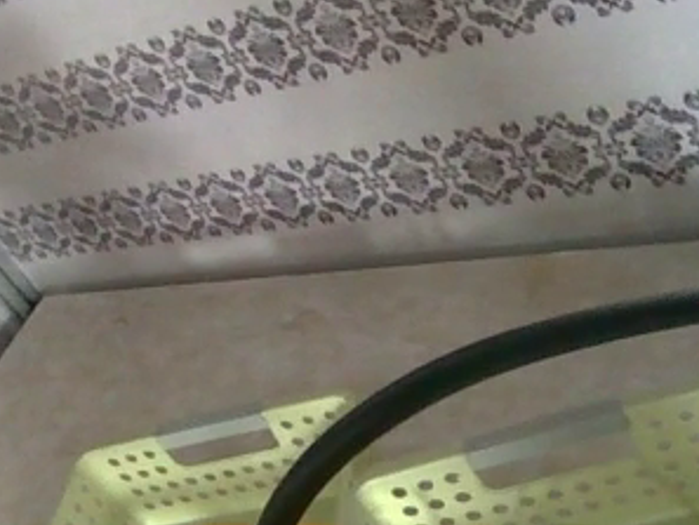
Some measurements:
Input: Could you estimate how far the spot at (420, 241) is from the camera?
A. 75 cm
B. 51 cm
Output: A
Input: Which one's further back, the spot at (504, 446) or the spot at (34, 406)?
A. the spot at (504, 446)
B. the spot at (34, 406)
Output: B
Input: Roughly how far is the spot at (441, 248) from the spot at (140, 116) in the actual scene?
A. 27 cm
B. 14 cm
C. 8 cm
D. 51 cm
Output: A
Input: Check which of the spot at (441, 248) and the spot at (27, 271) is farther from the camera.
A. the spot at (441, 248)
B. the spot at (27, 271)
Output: B
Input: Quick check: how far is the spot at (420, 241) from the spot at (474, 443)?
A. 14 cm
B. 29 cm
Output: B
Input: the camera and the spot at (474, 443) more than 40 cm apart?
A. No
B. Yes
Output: B
